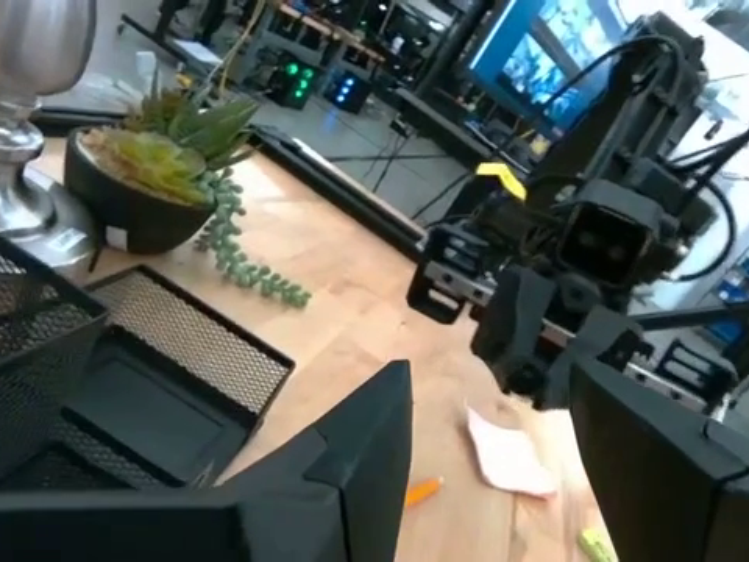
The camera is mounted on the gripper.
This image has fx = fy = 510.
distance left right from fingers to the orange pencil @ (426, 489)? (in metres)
Left by 0.019 metres

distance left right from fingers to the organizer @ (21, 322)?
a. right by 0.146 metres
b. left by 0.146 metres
b. left by 0.146 metres

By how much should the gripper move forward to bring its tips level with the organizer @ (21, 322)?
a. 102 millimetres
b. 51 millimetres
b. 51 millimetres

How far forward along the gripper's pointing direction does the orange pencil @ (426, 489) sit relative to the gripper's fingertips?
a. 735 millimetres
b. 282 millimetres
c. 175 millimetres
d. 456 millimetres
c. 175 millimetres

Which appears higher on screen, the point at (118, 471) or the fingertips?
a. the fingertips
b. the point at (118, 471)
a. the fingertips

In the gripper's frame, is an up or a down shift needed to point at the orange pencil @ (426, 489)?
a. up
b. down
b. down

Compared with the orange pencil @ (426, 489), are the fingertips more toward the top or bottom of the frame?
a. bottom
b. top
b. top

